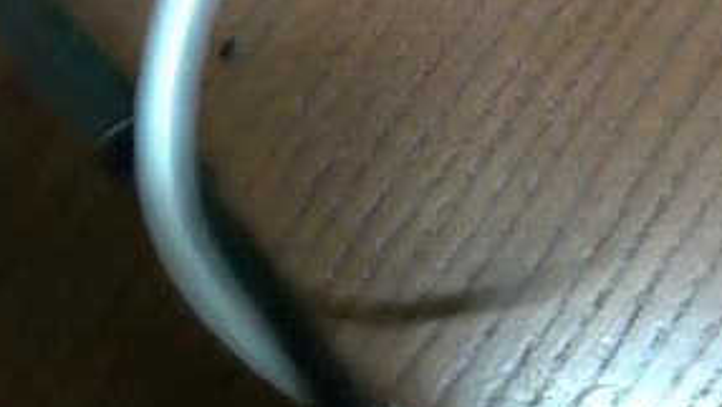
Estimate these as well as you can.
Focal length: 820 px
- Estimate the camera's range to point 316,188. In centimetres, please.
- 10.2 centimetres
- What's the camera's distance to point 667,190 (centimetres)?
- 10.6 centimetres
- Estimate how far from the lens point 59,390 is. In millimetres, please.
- 101 millimetres
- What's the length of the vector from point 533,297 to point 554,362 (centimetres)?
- 0.9 centimetres
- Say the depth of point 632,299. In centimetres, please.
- 10.5 centimetres
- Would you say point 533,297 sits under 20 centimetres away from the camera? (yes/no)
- Yes
